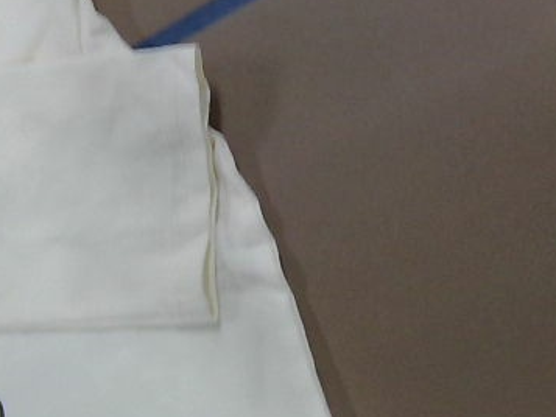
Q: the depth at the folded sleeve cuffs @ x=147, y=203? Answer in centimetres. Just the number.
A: 31.5
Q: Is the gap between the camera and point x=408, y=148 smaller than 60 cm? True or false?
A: True.
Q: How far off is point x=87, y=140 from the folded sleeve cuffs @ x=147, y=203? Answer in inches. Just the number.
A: 1.7
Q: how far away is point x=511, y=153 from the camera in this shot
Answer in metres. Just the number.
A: 0.270
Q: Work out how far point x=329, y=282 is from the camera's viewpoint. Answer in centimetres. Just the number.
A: 29.0
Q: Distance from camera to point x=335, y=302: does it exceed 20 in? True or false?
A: False.
